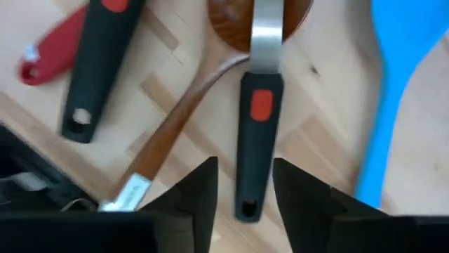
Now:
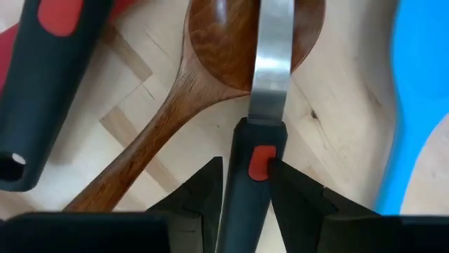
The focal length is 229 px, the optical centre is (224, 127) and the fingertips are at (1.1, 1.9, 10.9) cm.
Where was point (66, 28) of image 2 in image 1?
[121, 5]
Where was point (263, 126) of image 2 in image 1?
[261, 75]
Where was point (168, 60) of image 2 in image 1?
[191, 31]
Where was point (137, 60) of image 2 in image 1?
[167, 33]
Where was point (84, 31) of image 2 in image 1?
[133, 6]
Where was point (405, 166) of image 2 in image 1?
[389, 109]
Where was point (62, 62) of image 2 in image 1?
[118, 33]
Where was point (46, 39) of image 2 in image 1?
[107, 15]
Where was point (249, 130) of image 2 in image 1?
[251, 79]
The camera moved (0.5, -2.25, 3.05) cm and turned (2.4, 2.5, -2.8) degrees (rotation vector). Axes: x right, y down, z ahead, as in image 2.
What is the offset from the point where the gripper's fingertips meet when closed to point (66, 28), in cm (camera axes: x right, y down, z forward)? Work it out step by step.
Same point in image 1: (121, 5)
Lens distortion: small
Corrected for the turn = (121, 5) rotated by (-2.4, -2.5, 2.8) degrees = (117, 10)
Shift in x = 117 − 66 = 51 px
Pixels from centre = 117 − 224 = -107 px
Depth = (focal length × move right − pixels from centre × move ahead) ÷ shift = (229 × 0.5 − (-107) × 3.05) ÷ 51 = (114.5 − (-326.35)) ÷ 51 = 440.85 ÷ 51 = 8.6 cm
Right of the camera = (x − centre x) × depth ÷ focal length = (66 − 224) × 8.6 ÷ 229 = -5.9 cm
Down from the camera = (y − centre y) × depth ÷ focal length = (28 − 127) × 8.6 ÷ 229 = -3.7 cm
From the fingertips = (right, down, depth) − fingertips = (-5.9, -3.7, 8.6) − (1.1, 1.9, 10.9) = (-7.0, -5.6, -2.3) cm
Would closing now pinch that exact spot? no
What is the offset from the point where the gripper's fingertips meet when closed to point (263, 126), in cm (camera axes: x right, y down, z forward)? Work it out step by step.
Same point in image 1: (261, 75)
Lens distortion: small
Corrected for the turn = (261, 75) rotated by (-2.4, -2.5, 2.8) degrees = (253, 87)
Shift in y = 87 − 126 = -39 px
Pixels from centre = 87 − 127 = -40 px
Depth = (focal length × move down − pixels from centre × move ahead) ÷ shift = (229 × (-2.25) − (-40) × 3.05) ÷ (-39) = (-515.25 − (-122)) ÷ (-39) = -393.25 ÷ (-39) = 10.1 cm
Right of the camera = (x − centre x) × depth ÷ focal length = (263 − 224) × 10.1 ÷ 229 = 1.7 cm
Down from the camera = (y − centre y) × depth ÷ focal length = (126 − 127) × 10.1 ÷ 229 = 0.0 cm
From the fingertips = (right, down, depth) − fingertips = (1.7, 0.0, 10.1) − (1.1, 1.9, 10.9) = (0.6, -1.9, -0.8) cm
Would closing now pinch that exact spot? no
